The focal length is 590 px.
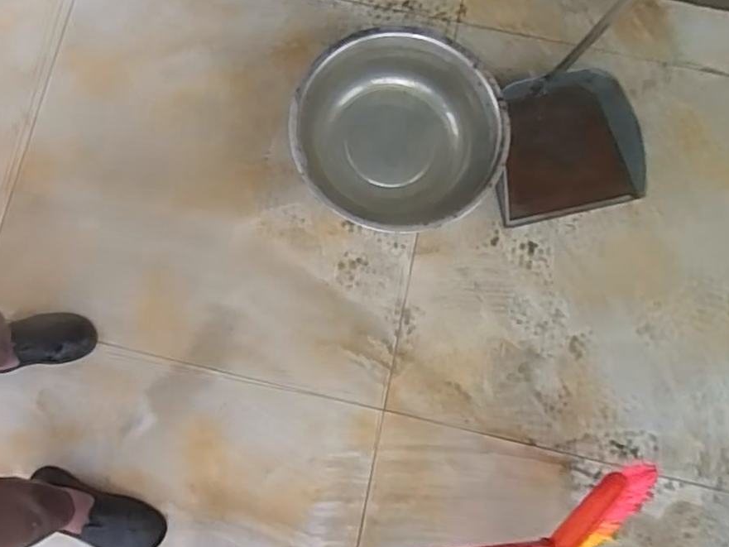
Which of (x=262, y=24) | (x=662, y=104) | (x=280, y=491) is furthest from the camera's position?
(x=662, y=104)

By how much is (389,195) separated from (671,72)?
63.5 cm

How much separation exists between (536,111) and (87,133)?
0.861 meters

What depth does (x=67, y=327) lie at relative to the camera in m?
0.978

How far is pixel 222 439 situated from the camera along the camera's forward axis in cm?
103.2

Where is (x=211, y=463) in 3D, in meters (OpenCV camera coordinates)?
(-0.274, 0.335, 1.022)

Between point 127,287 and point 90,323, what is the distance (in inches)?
3.66

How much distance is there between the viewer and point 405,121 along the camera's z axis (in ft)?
3.669

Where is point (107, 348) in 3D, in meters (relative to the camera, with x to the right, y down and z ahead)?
(-0.465, 0.137, 1.011)

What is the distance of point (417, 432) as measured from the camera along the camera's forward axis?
1078 millimetres

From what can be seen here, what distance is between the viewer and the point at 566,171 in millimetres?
1190

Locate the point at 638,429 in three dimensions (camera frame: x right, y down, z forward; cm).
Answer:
(46.3, 26.9, 113.9)

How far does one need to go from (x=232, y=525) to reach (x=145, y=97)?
0.798 meters

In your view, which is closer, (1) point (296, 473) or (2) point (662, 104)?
(1) point (296, 473)

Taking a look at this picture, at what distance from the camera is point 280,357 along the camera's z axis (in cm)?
106.0

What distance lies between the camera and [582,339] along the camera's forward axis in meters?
1.155

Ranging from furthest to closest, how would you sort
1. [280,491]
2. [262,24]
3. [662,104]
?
[662,104]
[262,24]
[280,491]

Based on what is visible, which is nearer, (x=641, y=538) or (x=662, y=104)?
(x=641, y=538)

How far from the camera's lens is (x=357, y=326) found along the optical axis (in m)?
1.093

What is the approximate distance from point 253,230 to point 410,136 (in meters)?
0.340

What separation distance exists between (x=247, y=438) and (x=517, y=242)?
2.007ft

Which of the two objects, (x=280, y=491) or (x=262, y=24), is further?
(x=262, y=24)

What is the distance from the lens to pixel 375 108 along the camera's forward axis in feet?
3.671
